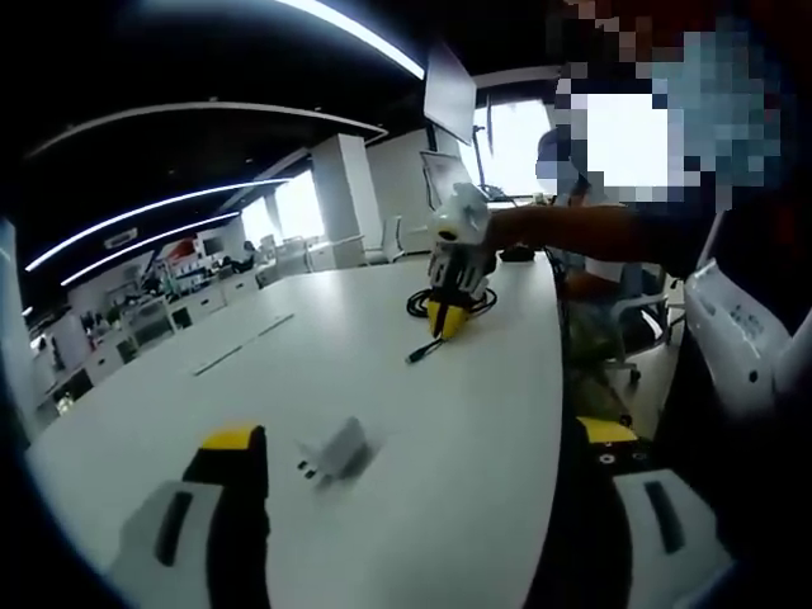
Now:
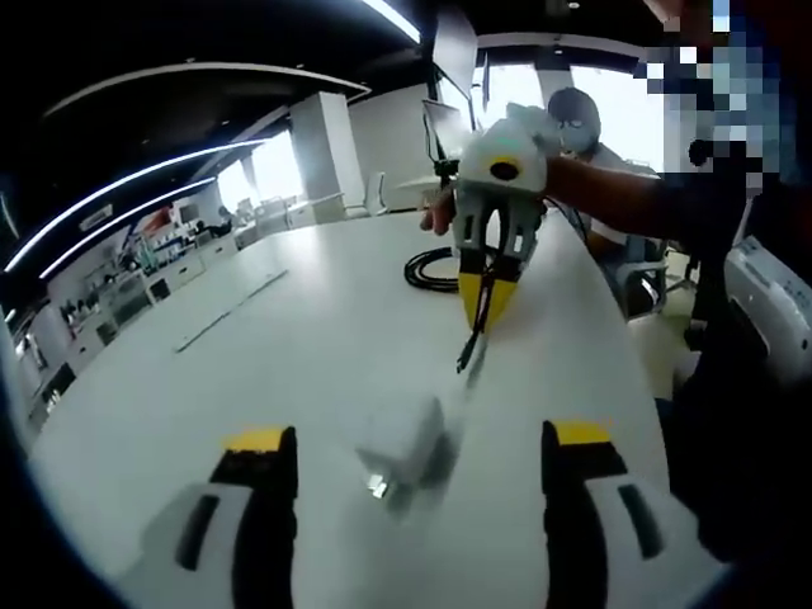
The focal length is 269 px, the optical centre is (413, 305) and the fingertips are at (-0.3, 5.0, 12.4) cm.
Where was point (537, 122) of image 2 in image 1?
[469, 197]
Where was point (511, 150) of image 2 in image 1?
[449, 220]
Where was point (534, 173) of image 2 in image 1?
[470, 232]
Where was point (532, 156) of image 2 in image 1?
[463, 223]
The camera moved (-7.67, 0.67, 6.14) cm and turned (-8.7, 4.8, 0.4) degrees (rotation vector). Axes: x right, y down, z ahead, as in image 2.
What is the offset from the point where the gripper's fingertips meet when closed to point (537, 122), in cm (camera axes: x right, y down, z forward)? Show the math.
Match in image 1: (469, 197)
Lens distortion: too large to triangulate
Estimated depth: about 17.0 cm
Right of the camera: about 10.5 cm
Down from the camera: about -15.5 cm
Offset = (right, down, depth) - fingertips = (10.5, -15.5, 17.0) - (-0.3, 5.0, 12.4) = (10.8, -20.5, 4.6) cm
Would the fingertips close on that exact spot? no
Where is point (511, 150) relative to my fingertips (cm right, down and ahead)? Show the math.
Match in image 1: (449, 220)
Lens distortion: too large to triangulate
Estimated depth: about 17.9 cm
Right of the camera: about 7.9 cm
Down from the camera: about -12.5 cm
Offset = (right, down, depth) - fingertips = (7.9, -12.5, 17.9) - (-0.3, 5.0, 12.4) = (8.2, -17.5, 5.5) cm
Would the fingertips close on that exact spot? no
